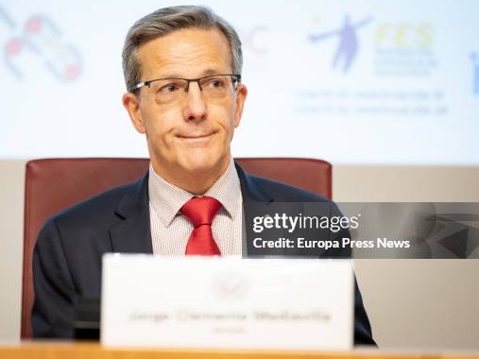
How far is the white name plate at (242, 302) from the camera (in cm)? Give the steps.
Endpoints: (100, 300), (354, 305)
Real size ≈ 29.3 cm
Apparent size = √((354 − 100)² + (305 − 300)²) = 254 px
Focal length ≈ 2530 px
Depth = focal length × real size / apparent size = 2530 × 29.3 / 254 = 291.8 cm
